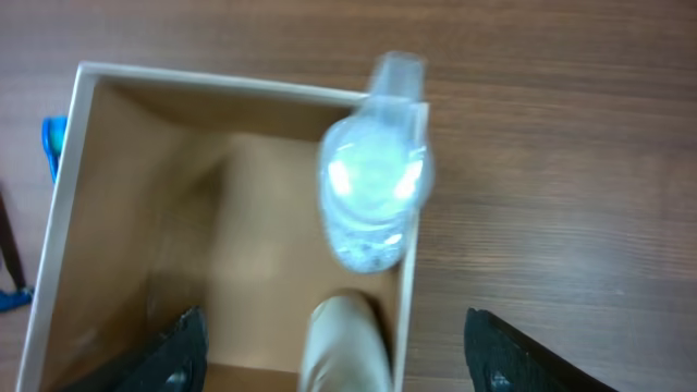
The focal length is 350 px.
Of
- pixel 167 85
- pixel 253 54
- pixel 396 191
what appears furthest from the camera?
pixel 253 54

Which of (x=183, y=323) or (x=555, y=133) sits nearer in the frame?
(x=183, y=323)

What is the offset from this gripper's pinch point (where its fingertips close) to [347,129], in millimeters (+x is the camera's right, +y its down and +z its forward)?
(2, -69, 88)

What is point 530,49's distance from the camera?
0.296 metres

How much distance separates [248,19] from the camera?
29.6 cm

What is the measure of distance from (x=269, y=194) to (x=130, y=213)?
98 mm

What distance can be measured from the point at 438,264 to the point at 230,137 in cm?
19.4

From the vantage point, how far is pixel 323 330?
0.229 meters

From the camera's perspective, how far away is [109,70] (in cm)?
18.9

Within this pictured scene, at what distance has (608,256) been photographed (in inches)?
11.00

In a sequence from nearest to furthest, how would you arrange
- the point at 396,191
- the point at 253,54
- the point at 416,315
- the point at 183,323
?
the point at 183,323 → the point at 396,191 → the point at 416,315 → the point at 253,54

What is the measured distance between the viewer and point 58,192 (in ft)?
0.610

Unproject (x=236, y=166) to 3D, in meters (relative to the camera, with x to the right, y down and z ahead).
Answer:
(-0.087, -0.023, 0.283)

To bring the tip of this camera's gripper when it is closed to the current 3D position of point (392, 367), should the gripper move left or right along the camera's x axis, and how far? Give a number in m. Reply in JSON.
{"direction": "right", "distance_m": 0.025}

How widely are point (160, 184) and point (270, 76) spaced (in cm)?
12.3

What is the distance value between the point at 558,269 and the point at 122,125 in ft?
1.093

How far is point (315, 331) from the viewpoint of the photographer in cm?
24.4

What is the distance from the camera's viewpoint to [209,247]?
10.88 inches

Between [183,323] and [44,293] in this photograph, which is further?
[44,293]

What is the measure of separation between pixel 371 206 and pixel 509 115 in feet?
0.629

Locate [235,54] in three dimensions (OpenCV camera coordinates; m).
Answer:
(-0.091, -0.116, 0.293)

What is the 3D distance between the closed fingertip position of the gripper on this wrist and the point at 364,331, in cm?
12.8

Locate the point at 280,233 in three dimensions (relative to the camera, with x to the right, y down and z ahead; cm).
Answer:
(-5.1, 3.1, 27.8)

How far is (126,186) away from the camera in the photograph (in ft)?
0.782

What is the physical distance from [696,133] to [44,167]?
53.4 centimetres

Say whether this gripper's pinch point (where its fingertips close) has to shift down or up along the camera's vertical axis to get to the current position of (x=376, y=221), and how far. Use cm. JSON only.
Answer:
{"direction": "up", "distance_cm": 2.2}
